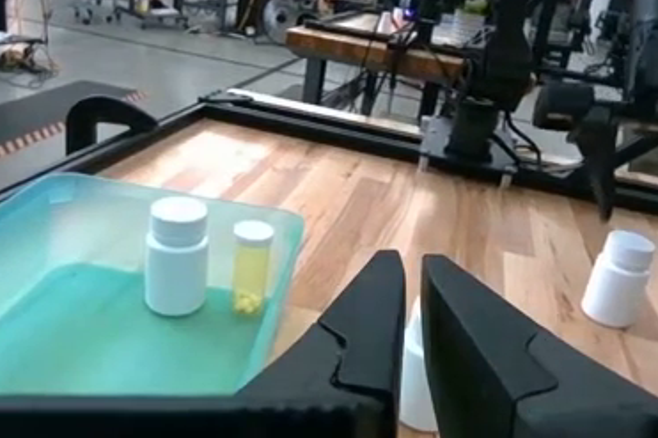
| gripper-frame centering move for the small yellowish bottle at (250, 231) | 0.086 m left, 0.104 m down. |
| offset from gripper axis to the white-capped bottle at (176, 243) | 0.131 m left, 0.104 m down. |
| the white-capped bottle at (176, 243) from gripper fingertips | 0.287 m. |
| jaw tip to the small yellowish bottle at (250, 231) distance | 0.285 m. |
